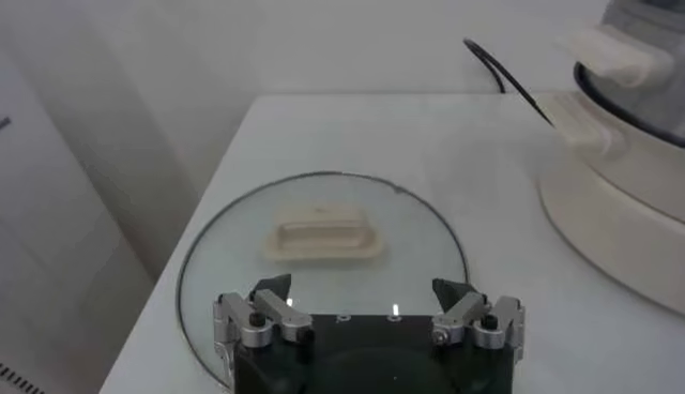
which one closer to camera, the surface at column 307, row 232 or the surface at column 261, row 61?
A. the surface at column 307, row 232 B. the surface at column 261, row 61
A.
Of the surface at column 11, row 288 and the surface at column 461, row 55, which one is farther from the camera?
A. the surface at column 11, row 288 B. the surface at column 461, row 55
B.
So how far away from us is the surface at column 65, row 42 in this picture?
A. 0.162 m B. 0.379 m C. 0.248 m D. 0.580 m
D.
Depth estimate for the surface at column 292, row 241, please.
A. 0.075 m B. 0.710 m C. 0.335 m D. 0.158 m
C.
The surface at column 647, row 101 is how far from the camera?
A. 0.476 m B. 0.857 m C. 0.264 m
C.
Based on this photo, what's the distance between the surface at column 647, row 101 and the surface at column 11, row 288?
A. 0.746 m B. 1.585 m C. 0.351 m
A.
